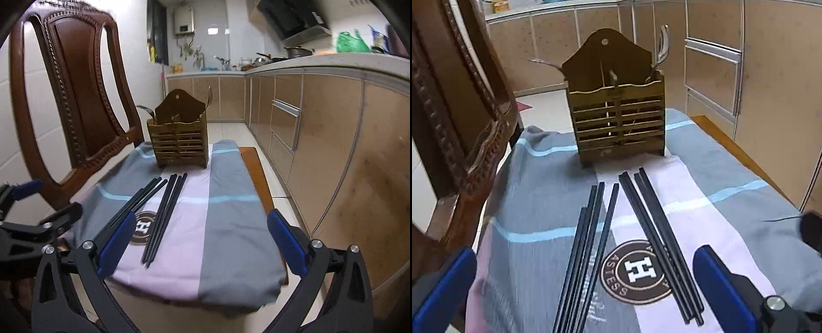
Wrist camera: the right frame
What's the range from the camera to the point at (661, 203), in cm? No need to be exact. About 34 centimetres.
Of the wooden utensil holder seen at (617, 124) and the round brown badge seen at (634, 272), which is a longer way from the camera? The wooden utensil holder.
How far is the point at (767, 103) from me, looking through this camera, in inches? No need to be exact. About 29 inches.
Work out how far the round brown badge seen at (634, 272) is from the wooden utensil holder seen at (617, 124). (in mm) About 222 millimetres.
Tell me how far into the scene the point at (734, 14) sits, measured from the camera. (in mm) About 754 millimetres.
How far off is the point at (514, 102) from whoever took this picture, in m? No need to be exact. About 0.47 metres.
